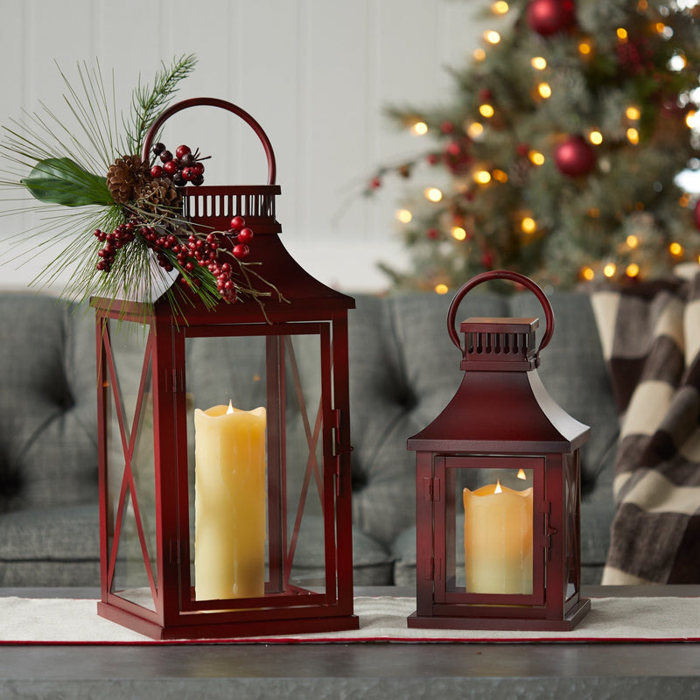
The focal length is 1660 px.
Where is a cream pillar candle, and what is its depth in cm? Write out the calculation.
Position in the image: (229, 503)
Edges: (229, 403), (229, 596)
Apparent size = 596 - 403 = 193 px
Actual size ~ 19.4 cm
Depth = focal length * actual size / apparent size = 1660 * 19.4 / 193 = 166.9 cm
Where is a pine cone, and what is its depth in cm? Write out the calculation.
Position in the image: (126, 178)
Edges: (115, 200), (137, 156)
Apparent size = sqrt((137 - 115)**2 + (200 - 156)**2) = 49 px
Actual size ~ 4.9 cm
Depth = focal length * actual size / apparent size = 1660 * 4.9 / 49 = 166.0 cm
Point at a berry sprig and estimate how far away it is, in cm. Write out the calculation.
Position in the image: (182, 251)
Edges: (96, 237), (247, 256)
Apparent size = sqrt((247 - 96)**2 + (256 - 237)**2) = 152 px
Actual size ~ 14.7 cm
Depth = focal length * actual size / apparent size = 1660 * 14.7 / 152 = 160.5 cm
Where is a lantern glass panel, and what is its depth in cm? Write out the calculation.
Position in the image: (131, 464)
Edges: (126, 322), (134, 600)
Apparent size = sqrt((134 - 126)**2 + (600 - 322)**2) = 278 px
Actual size ~ 28.5 cm
Depth = focal length * actual size / apparent size = 1660 * 28.5 / 278 = 170.2 cm
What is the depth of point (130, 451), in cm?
169.6
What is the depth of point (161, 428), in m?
1.647
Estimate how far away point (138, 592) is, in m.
1.710
